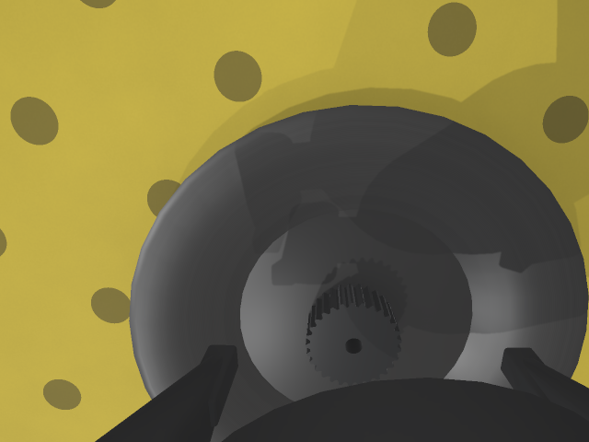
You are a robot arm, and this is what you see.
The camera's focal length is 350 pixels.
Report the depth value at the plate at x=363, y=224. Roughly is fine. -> 14 cm
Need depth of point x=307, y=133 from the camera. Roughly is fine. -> 12 cm
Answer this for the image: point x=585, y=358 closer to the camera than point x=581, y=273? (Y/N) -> N
